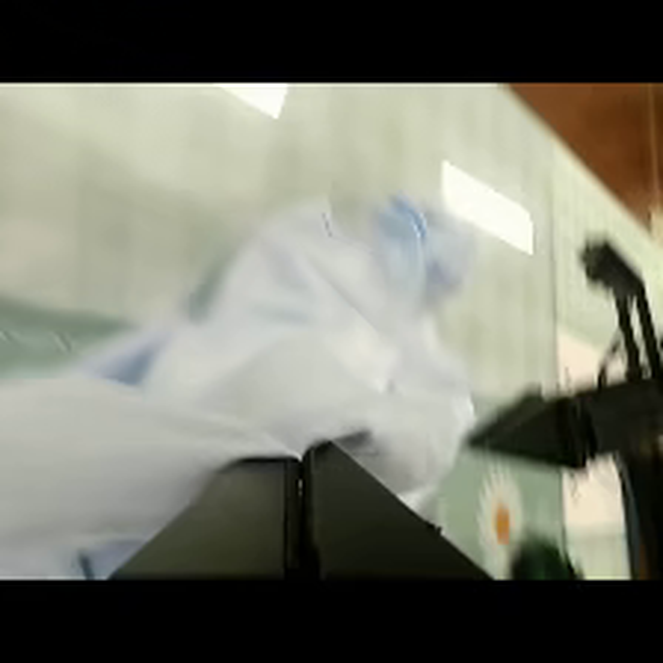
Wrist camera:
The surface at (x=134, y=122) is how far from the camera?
0.447m

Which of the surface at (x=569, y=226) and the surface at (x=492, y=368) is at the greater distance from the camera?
The surface at (x=569, y=226)

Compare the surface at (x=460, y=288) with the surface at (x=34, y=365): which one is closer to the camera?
The surface at (x=34, y=365)

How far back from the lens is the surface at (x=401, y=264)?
0.676m

